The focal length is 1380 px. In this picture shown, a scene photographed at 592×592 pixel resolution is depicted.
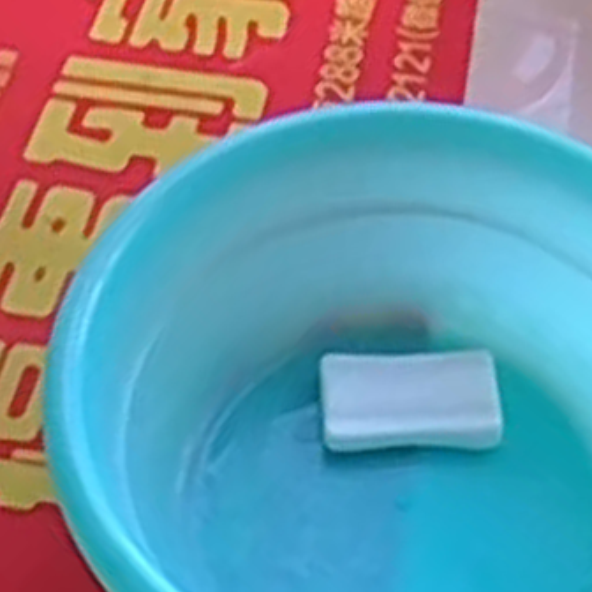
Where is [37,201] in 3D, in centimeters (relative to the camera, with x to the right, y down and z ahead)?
(-18.4, -6.8, 101.1)

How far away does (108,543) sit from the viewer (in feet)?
2.17

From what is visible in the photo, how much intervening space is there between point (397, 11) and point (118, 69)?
0.785ft

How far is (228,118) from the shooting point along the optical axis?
3.529 feet

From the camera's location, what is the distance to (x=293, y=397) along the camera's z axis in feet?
2.97

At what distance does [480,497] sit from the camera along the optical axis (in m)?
0.85

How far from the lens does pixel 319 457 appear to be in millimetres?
868

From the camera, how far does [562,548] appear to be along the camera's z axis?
0.84m

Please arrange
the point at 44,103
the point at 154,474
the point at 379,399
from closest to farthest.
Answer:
the point at 154,474 < the point at 379,399 < the point at 44,103

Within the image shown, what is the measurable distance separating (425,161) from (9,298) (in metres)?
0.30

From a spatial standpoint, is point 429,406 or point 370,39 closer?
point 429,406

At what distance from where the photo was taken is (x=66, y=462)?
0.69 m

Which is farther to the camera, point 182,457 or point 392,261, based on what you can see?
point 392,261

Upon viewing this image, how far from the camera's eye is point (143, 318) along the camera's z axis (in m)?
0.78

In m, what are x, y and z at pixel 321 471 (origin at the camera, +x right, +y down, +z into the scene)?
(0.016, 0.107, 0.862)

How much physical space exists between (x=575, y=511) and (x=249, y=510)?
19.9 cm

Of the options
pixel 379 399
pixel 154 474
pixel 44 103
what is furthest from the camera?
pixel 44 103

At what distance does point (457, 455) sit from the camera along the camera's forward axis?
0.87m

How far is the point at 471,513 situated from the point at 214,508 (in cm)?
15.5

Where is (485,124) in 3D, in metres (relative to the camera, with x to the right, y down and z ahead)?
(0.115, -0.104, 0.830)

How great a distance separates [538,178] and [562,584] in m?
0.24

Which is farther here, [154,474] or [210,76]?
[210,76]

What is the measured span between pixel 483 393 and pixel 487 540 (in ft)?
0.31
